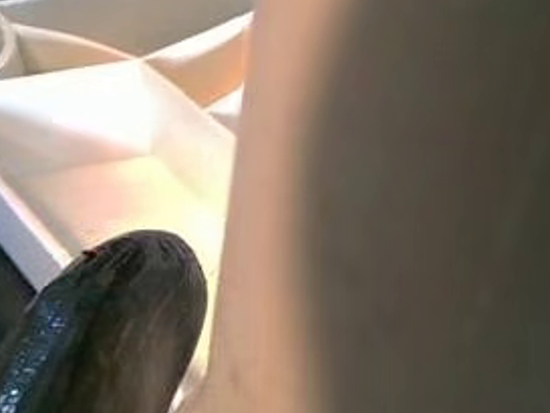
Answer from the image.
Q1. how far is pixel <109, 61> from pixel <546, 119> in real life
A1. 0.222 m

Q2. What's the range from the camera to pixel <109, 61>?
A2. 0.256 m

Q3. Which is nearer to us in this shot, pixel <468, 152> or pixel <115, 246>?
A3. pixel <468, 152>

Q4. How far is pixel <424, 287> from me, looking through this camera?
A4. 0.055 m

